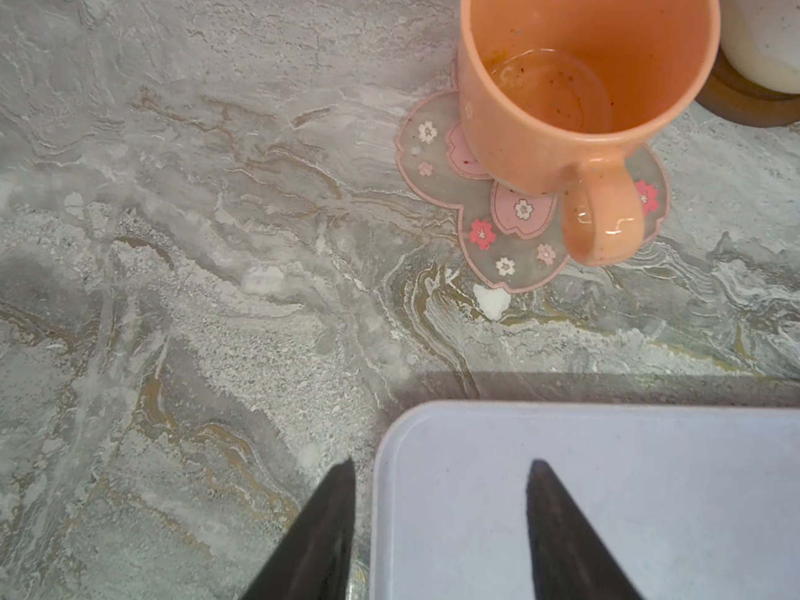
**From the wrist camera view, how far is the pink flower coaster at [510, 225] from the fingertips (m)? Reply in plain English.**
Measured from the fingertips, the pink flower coaster at [510, 225] is 0.158 meters away.

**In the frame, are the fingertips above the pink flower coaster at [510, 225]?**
No.

